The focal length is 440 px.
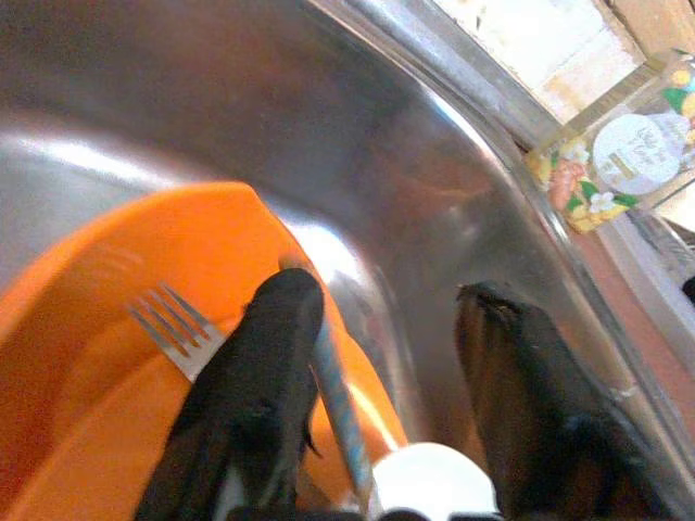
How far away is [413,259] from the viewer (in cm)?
33.2

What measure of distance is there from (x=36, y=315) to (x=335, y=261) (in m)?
0.21

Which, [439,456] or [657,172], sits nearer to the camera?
[439,456]

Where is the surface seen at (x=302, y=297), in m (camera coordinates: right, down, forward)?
(-0.009, 0.007, 0.086)

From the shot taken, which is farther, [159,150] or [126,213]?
[159,150]

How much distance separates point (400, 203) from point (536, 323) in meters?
0.24

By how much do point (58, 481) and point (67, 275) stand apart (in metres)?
0.07

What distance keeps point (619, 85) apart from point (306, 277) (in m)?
0.33

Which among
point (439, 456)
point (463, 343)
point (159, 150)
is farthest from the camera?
point (159, 150)

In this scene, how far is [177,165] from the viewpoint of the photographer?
26.4 centimetres

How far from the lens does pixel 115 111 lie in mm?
232

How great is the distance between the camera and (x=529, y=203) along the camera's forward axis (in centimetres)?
29.3

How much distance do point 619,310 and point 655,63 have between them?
17.4cm

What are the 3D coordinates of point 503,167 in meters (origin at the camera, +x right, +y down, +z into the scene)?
(0.103, -0.065, 0.296)

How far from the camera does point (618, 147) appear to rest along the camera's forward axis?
31.4cm

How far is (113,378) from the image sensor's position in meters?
0.17

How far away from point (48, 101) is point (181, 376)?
14.9cm

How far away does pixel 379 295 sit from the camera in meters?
0.34

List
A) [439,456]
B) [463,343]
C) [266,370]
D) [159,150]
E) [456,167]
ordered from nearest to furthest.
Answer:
1. [266,370]
2. [463,343]
3. [439,456]
4. [159,150]
5. [456,167]

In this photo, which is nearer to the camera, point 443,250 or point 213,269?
point 213,269

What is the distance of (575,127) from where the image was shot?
33.7 centimetres

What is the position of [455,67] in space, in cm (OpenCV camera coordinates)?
(7.9, -14.7, 32.9)

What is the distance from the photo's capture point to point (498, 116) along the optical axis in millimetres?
363
